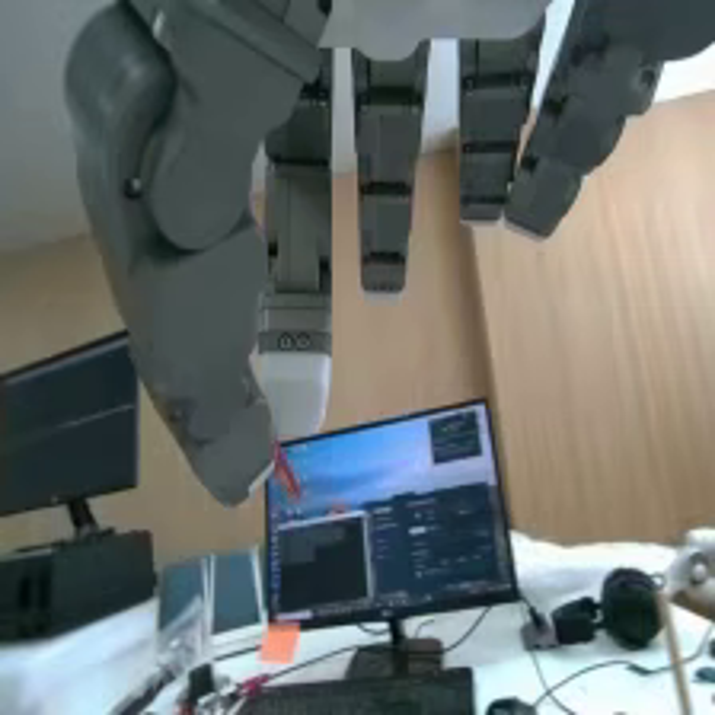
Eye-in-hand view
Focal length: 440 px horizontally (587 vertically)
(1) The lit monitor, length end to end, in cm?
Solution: 53.2 centimetres
